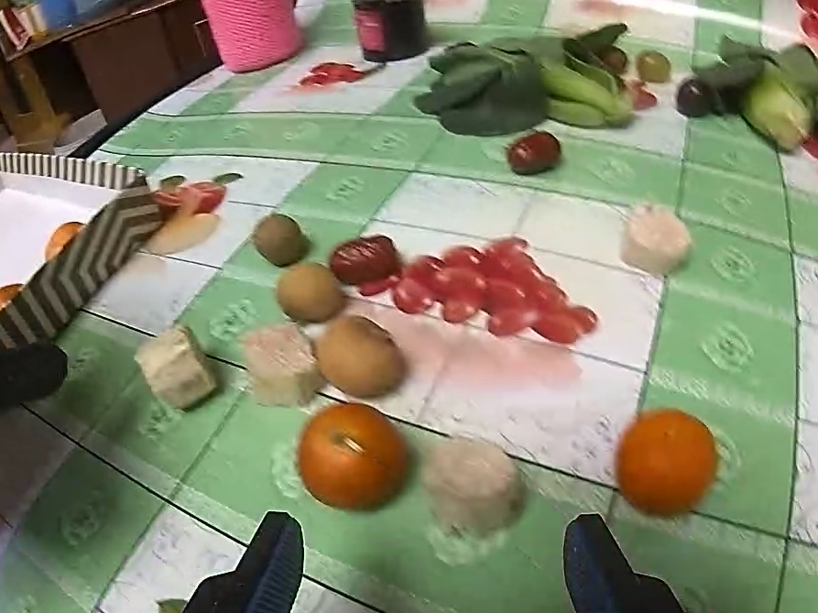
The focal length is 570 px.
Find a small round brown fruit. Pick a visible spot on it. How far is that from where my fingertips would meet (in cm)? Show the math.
Where the fingertips would meet: at (435, 535), depth: about 12.9 cm
Small round brown fruit: at (310, 296), depth: about 20.7 cm
Forward = object depth - fingertip depth = 20.7 - 12.9 = 7.8 cm
Right of the fingertips: about -4.6 cm
Down from the fingertips: about -6.8 cm
Straight-line distance = sqrt(forward^2 + right^2 + down^2) = sqrt(7.8^2 + (-4.6)^2 + (-6.8)^2) = 11.3 cm
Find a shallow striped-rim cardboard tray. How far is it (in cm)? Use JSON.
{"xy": [50, 312], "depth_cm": 23.2}
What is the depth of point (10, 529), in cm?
17.2
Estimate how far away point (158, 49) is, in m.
1.168
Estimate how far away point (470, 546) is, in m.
0.156
